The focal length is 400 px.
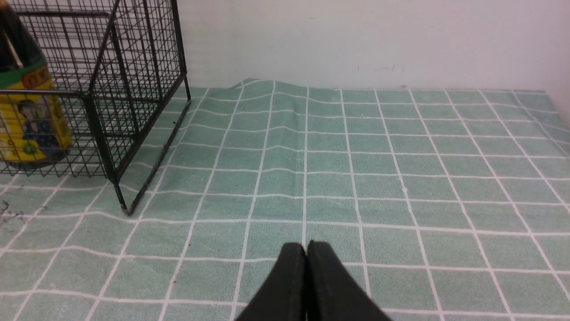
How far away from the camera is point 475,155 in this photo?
0.427 metres

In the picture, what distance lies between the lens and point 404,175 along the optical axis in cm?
39.9

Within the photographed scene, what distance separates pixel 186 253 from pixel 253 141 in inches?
6.65

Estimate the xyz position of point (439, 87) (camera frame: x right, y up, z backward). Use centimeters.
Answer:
(20.2, 11.2, -56.3)

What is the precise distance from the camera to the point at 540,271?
0.990 ft

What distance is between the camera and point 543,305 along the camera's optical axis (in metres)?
0.278

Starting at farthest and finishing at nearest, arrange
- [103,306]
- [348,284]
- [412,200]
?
[412,200] > [103,306] > [348,284]

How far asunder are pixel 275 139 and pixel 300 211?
11.8cm

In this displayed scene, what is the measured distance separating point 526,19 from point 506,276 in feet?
1.185

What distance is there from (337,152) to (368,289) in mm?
176

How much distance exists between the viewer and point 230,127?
0.474 meters

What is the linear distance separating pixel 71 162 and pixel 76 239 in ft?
0.309

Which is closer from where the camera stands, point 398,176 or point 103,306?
point 103,306

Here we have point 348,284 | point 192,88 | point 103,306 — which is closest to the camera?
point 348,284

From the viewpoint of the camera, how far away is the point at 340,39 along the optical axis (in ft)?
1.729

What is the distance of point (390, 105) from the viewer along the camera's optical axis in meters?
0.520

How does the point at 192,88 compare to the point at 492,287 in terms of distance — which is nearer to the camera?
the point at 492,287

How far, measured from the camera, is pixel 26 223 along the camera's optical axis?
345 millimetres

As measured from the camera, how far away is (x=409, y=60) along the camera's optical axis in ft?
1.779

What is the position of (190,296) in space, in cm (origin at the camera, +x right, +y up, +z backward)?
(-7.3, -9.0, -28.6)

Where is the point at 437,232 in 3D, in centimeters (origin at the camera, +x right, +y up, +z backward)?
(11.9, -5.4, -33.4)

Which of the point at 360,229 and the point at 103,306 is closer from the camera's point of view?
the point at 103,306

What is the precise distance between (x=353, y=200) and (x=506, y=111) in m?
0.270
